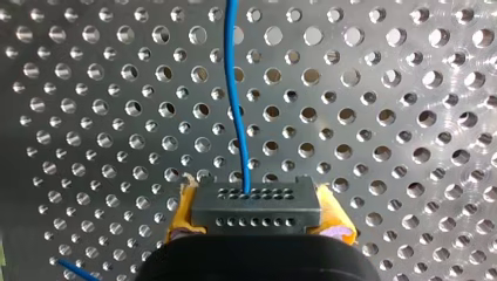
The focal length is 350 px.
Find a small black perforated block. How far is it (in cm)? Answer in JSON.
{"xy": [278, 210], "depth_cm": 11.6}
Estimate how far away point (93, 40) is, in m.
0.19
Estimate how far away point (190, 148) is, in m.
0.21
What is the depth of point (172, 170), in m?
0.22
